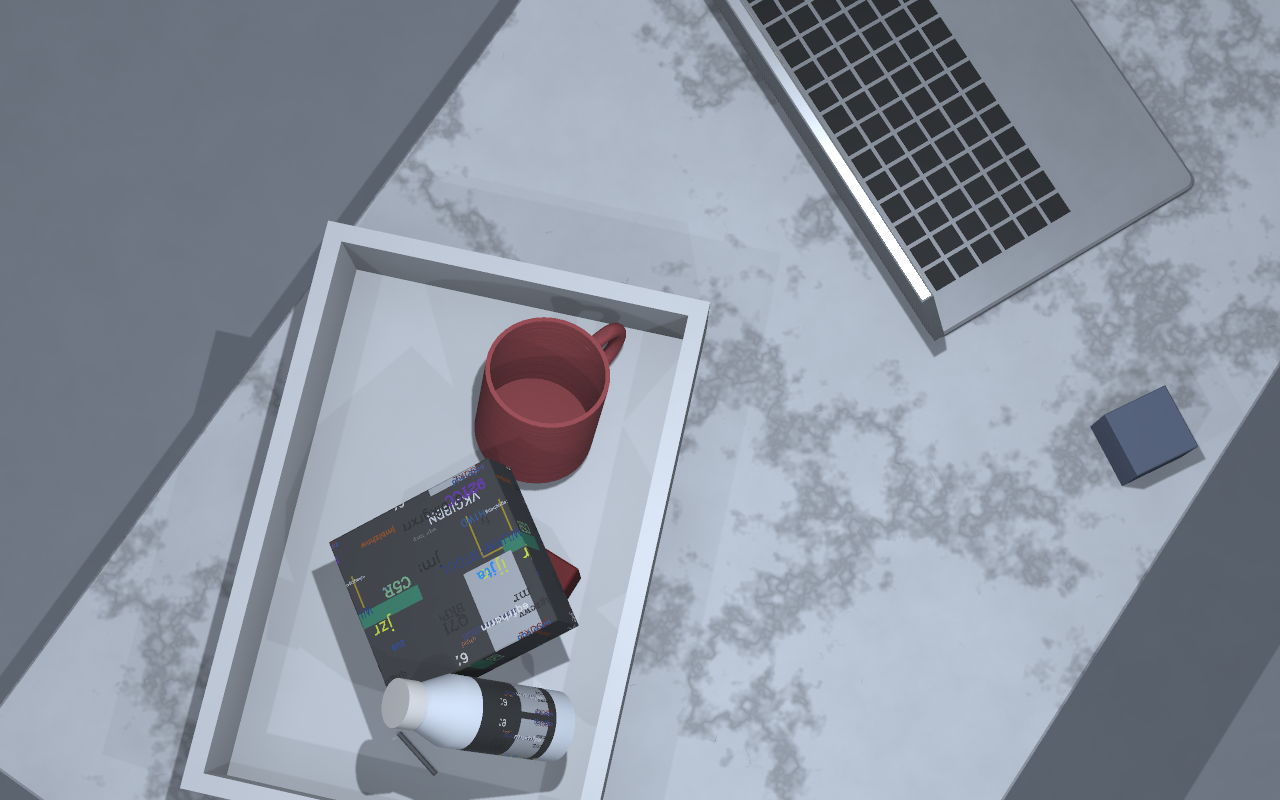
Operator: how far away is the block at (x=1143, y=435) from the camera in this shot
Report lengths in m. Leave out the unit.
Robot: 1.34
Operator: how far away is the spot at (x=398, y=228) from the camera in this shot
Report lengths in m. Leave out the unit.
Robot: 1.42
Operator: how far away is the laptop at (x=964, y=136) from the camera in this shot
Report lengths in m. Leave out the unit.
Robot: 1.42
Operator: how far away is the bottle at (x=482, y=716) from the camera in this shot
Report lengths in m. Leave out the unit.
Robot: 1.22
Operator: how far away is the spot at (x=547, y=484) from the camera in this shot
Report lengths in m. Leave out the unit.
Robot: 1.38
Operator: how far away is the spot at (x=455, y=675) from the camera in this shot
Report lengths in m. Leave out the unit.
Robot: 1.23
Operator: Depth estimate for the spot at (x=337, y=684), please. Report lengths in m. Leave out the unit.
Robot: 1.35
